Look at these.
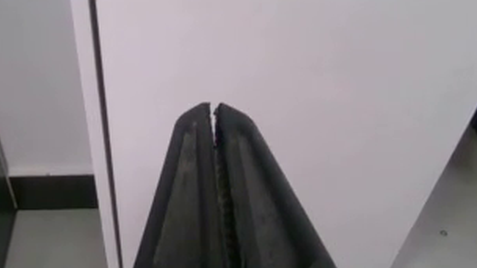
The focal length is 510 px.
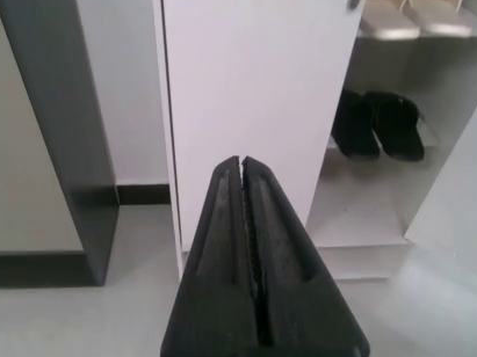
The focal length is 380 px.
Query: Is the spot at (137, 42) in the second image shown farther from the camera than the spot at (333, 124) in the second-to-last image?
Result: yep
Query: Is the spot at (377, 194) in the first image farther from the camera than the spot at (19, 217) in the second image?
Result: nope
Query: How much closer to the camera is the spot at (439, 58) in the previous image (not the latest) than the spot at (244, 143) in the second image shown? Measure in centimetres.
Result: 23.8 cm
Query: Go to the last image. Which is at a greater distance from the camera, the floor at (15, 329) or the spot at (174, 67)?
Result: the floor at (15, 329)
